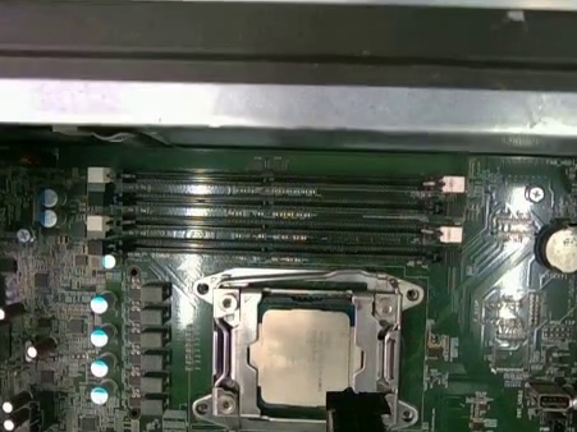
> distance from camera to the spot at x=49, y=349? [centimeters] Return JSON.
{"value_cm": 23.8}
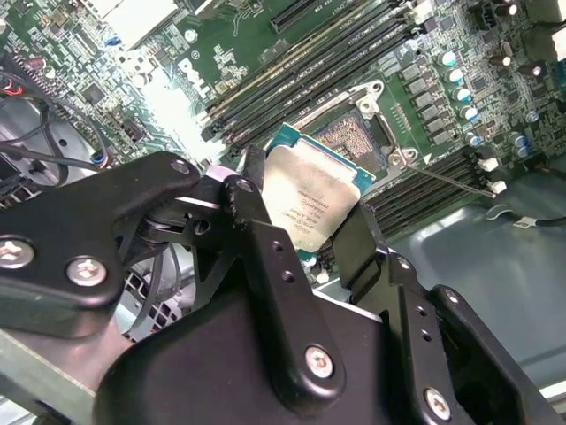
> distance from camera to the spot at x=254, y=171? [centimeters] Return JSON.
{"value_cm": 12.6}
